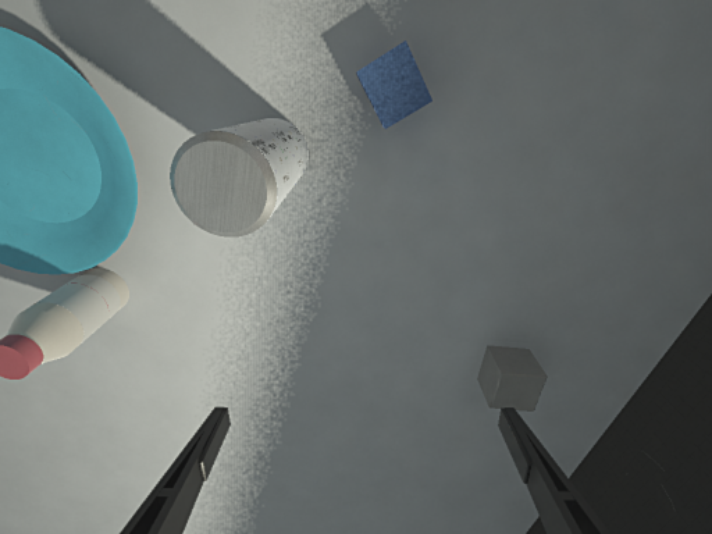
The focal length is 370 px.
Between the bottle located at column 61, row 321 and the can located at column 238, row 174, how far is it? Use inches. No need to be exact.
8 inches.
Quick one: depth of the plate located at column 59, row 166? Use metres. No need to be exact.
0.31 metres.
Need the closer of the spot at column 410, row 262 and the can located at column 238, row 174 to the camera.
The can located at column 238, row 174.
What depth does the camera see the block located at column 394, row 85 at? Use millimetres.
251 millimetres.
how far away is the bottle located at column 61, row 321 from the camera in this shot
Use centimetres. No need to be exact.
28 centimetres.
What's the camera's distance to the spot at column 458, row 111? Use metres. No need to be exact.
0.29 metres.
